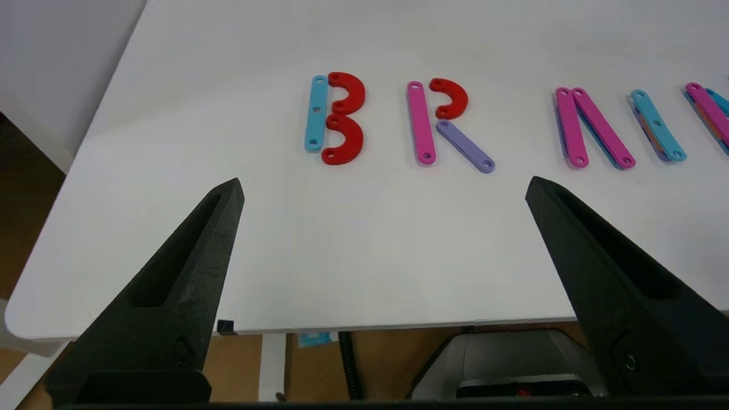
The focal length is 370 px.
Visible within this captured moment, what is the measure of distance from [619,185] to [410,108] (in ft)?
0.79

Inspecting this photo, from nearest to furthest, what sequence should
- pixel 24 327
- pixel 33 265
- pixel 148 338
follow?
pixel 148 338 → pixel 24 327 → pixel 33 265

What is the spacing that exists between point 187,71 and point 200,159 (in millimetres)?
147

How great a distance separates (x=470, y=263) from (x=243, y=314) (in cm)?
20.7

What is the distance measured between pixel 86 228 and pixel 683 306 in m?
0.43

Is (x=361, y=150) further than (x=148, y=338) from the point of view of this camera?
Yes

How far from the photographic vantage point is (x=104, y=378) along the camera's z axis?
61 mm

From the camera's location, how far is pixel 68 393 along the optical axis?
6.1cm

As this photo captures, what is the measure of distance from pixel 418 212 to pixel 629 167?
242 millimetres

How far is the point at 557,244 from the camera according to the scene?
0.11m

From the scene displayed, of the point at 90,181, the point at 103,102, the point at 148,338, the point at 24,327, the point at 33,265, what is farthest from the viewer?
the point at 103,102

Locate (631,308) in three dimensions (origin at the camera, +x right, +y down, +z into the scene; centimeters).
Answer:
(5.9, 2.3, 7.9)

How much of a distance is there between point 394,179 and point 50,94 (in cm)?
36.3

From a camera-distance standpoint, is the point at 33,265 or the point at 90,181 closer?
the point at 33,265

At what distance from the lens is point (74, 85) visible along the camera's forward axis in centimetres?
40.4

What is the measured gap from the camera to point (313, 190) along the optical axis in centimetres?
37.6

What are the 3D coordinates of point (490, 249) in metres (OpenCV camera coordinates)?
(0.124, 0.045, 0.350)

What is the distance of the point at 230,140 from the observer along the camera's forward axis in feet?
1.33

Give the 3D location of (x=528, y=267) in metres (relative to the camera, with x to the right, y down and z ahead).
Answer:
(0.156, 0.061, 0.341)

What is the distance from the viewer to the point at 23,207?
1.22 meters

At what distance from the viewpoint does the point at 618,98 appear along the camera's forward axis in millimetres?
460

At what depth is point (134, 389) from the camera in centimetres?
6.2

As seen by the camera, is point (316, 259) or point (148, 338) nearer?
point (148, 338)
